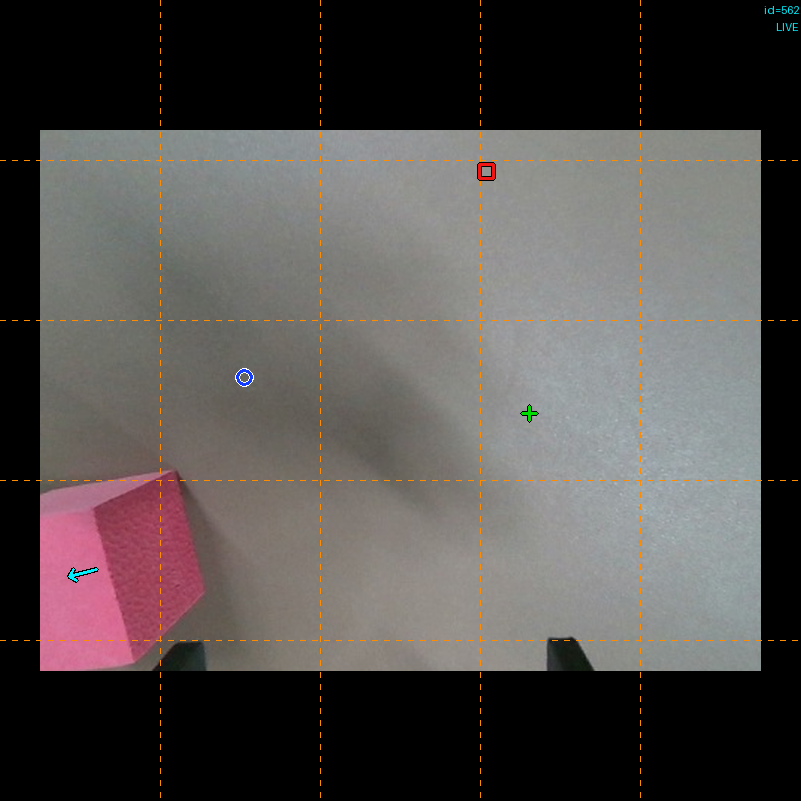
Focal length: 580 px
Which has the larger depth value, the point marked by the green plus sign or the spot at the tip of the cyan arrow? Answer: The point marked by the green plus sign is farther.
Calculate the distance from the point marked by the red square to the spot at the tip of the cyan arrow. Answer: 21.3 centimeters
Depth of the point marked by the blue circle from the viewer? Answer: Close to 24.6 centimeters.
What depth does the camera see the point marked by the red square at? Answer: 22.7 centimeters from the camera.
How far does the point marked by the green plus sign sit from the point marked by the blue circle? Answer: I get 12.0 centimeters.
